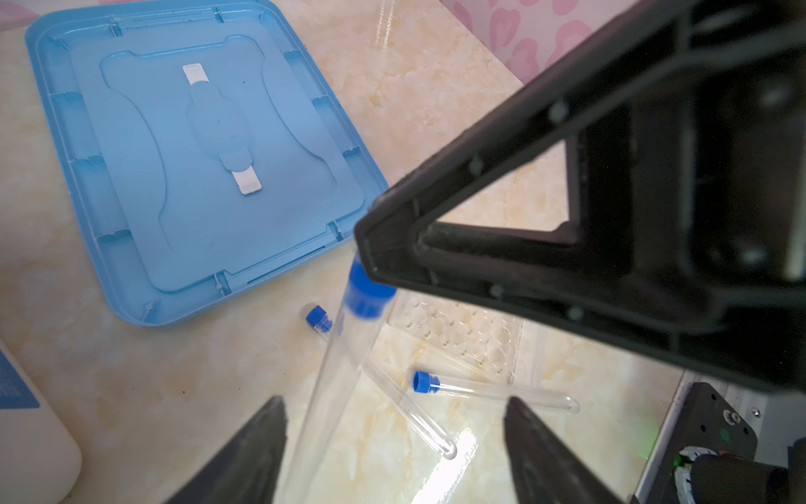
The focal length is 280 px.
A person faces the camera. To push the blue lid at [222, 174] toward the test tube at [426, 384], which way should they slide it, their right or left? left
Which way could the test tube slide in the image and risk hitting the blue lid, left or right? left
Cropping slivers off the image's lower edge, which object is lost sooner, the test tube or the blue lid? the test tube
